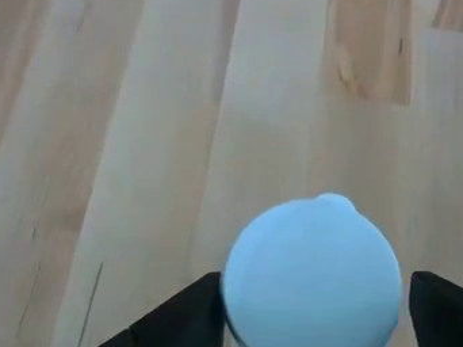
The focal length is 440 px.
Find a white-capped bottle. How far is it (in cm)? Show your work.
Position in the image: (312, 290)
Endpoints: (225, 314), (403, 284)
Span in the image = √((403 − 225)² + (314 − 284)²) = 181 px
Physical span ≈ 3.8 cm
Depth = focal length × physical span ÷ span in the image = 440 × 3.8 ÷ 181 = 9.2 cm
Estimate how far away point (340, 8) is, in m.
0.225
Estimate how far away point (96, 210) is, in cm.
18.3
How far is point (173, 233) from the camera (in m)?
0.182
